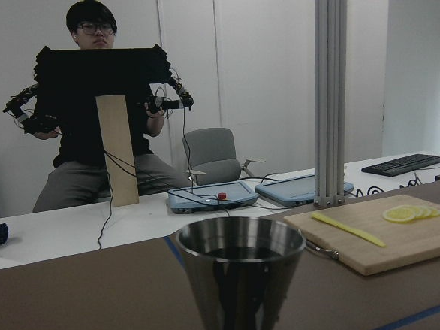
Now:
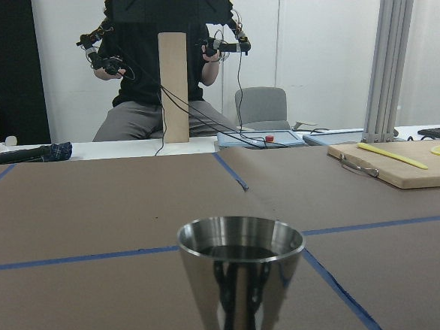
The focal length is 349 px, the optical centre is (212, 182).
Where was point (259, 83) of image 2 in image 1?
[205, 124]
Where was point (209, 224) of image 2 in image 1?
moved
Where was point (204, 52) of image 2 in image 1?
[148, 109]
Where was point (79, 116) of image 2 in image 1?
[18, 173]
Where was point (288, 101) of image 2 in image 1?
[235, 139]
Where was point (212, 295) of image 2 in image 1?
moved
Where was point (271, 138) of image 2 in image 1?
[224, 196]
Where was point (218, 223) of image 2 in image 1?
moved
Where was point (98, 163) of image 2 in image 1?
[34, 270]
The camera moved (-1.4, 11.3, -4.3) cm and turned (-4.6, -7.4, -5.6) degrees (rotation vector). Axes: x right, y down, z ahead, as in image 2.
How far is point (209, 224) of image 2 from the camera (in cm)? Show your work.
Same point in image 1: it moved, so can't triangulate
Depth ~ 16.7 cm
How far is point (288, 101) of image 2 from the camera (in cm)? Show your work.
Same point in image 1: (235, 139)
Lens distortion: small
With the camera's turn undone = (235, 139) rotated by (4.6, 7.4, 5.6) degrees = (287, 114)
Shift in y = 114 - 101 = 13 px
Pixels from centre = 114 - 182 = -68 px
Depth = (focal length * move down - pixels from centre * move ahead) / shift = (349 * 11.3 - (-68) * (-4.3)) / 13 = (3943.7 - 292.4) / 13 = 3651.3 / 13 = 280.9 cm
